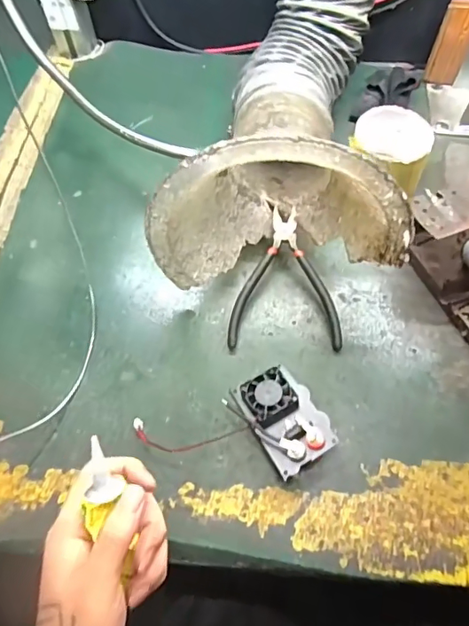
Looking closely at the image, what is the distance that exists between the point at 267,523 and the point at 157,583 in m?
0.096

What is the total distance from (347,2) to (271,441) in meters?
0.453

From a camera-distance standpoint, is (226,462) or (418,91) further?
(418,91)

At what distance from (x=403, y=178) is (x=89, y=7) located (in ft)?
1.491

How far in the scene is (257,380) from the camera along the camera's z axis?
44.8 cm

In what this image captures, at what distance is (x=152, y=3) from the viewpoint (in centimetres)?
61.9

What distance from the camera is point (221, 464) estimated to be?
43.2 cm

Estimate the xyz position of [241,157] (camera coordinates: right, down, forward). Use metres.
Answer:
(0.005, -0.112, 0.347)

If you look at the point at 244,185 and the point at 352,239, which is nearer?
the point at 352,239

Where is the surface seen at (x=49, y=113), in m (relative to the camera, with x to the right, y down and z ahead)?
(-0.228, -0.246, 0.610)

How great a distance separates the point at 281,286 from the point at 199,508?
0.715ft

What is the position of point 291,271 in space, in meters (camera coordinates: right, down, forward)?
(0.060, -0.044, 0.515)

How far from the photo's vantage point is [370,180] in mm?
349

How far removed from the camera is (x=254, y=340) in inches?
18.69

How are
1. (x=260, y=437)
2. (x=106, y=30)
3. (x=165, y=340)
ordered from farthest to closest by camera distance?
(x=106, y=30)
(x=165, y=340)
(x=260, y=437)

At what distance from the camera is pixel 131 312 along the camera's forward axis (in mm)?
488

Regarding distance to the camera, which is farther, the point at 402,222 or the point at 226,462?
the point at 226,462

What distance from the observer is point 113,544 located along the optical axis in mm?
314

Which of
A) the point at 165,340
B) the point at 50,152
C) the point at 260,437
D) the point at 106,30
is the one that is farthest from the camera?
the point at 106,30

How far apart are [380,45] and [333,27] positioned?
0.153 m

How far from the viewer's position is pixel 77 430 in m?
0.442

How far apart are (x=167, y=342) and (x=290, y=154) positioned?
0.223 meters

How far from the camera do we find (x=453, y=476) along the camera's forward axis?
421 millimetres
